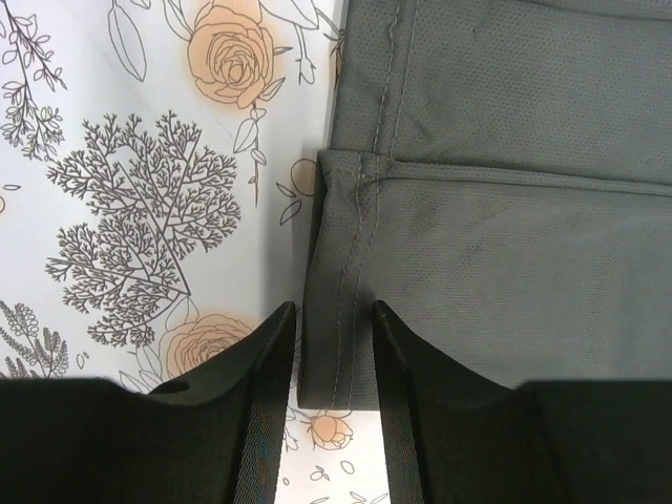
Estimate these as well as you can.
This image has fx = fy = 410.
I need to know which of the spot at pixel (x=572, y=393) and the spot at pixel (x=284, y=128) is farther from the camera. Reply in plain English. the spot at pixel (x=284, y=128)
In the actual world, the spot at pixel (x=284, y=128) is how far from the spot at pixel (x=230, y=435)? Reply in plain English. The distance is about 3.9 inches.
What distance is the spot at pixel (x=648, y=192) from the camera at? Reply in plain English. Close to 5.9 inches.
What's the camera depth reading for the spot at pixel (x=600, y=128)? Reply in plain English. About 5.6 inches from the camera.
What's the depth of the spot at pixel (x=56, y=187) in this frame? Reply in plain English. The camera is 5.2 inches from the spot at pixel (x=56, y=187).
